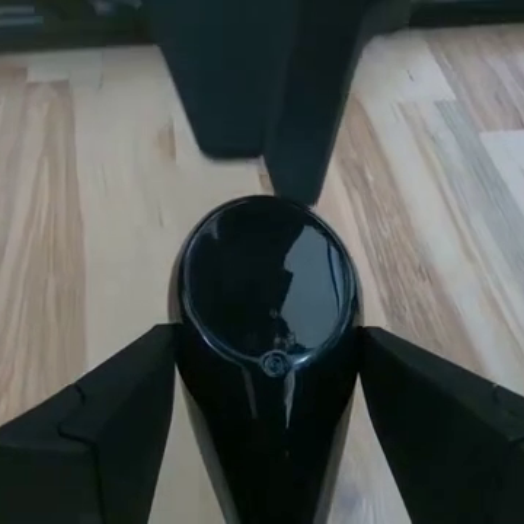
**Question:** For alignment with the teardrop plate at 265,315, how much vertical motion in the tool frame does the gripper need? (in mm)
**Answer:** Up: 10 millimeters.

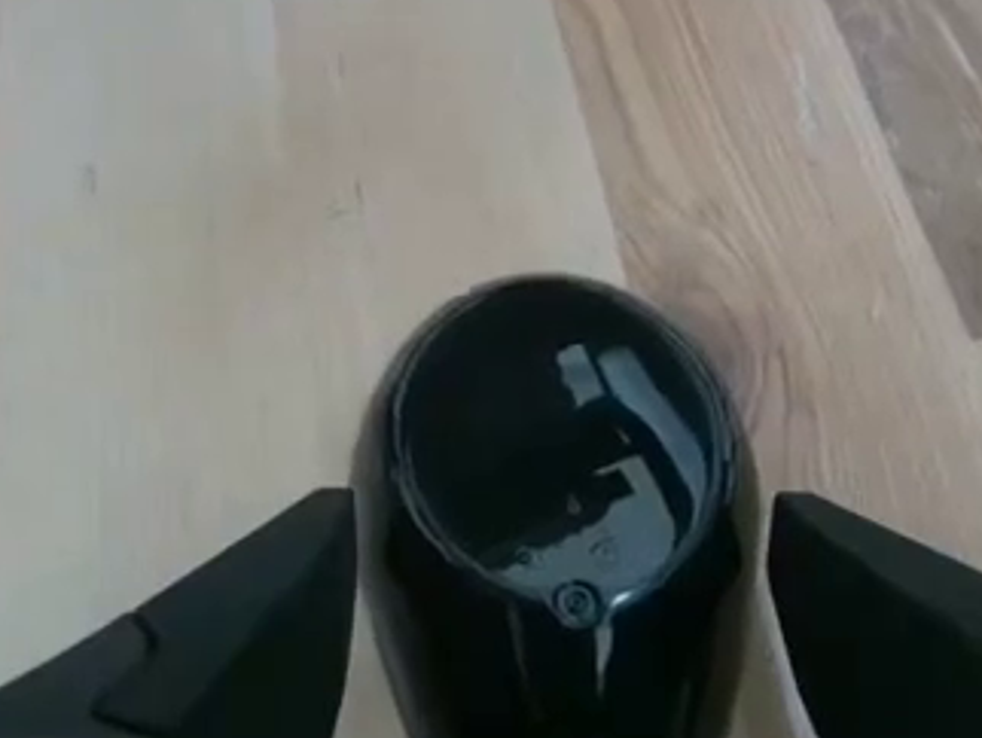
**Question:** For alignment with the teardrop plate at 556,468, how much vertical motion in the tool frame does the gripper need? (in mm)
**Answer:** Up: 8 millimeters.

